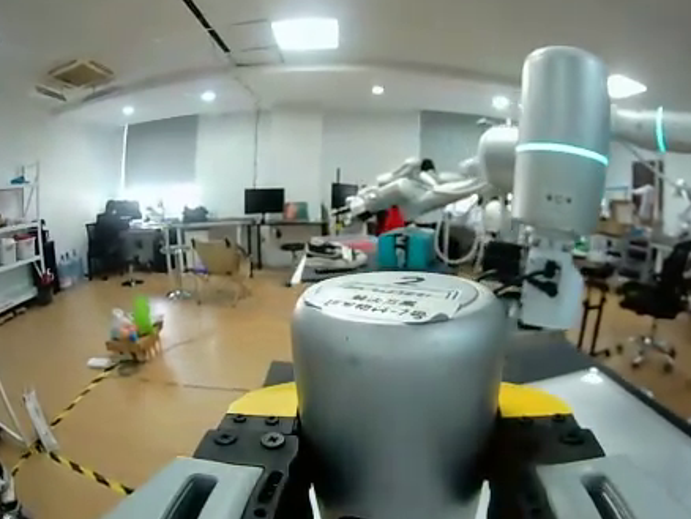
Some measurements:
Which has the larger depth value, the surface at (422,109) or the surface at (133,347)? Reply in plain English. It's the surface at (422,109).
Let me know the depth of the surface at (415,33). Reply in plain English. Maybe 256 centimetres.
What is the direct line distance between the surface at (422,109) and the surface at (346,71)? Reply in plain English. The distance is about 182 centimetres.
Estimate how far the surface at (540,344) lies from the surface at (415,33) in the physical scene. Reply in plain English. Straight line: 300 centimetres.
Which of the surface at (540,344) and the surface at (346,71) is at the greater distance from the camera? Reply in plain English. I'd go with the surface at (346,71).
